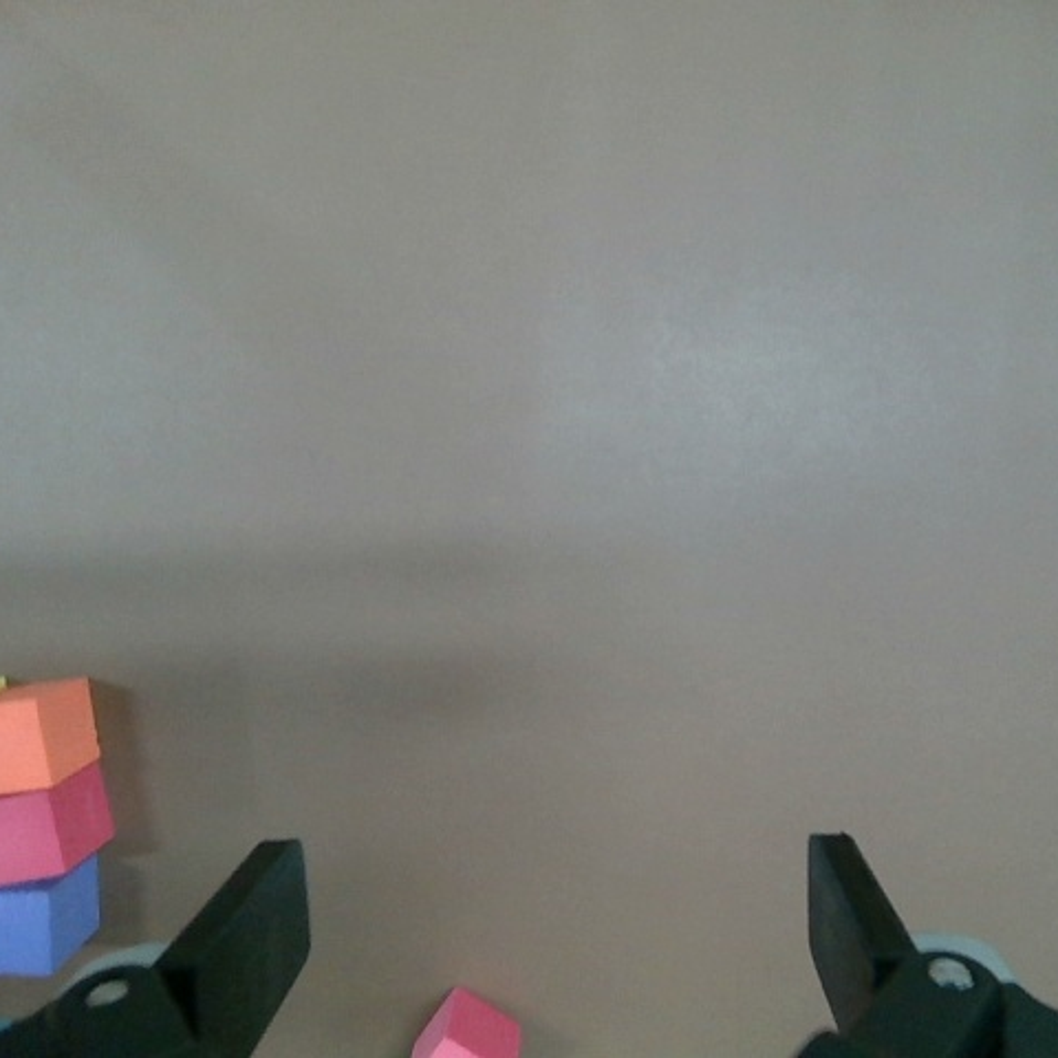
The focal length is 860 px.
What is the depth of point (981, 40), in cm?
59.5
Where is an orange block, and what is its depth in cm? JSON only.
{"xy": [25, 737], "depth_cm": 56.3}
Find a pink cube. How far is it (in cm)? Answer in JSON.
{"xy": [466, 1026], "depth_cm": 61.8}
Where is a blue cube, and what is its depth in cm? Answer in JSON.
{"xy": [25, 931], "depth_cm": 57.7}
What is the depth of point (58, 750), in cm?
58.0
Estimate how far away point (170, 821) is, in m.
0.633
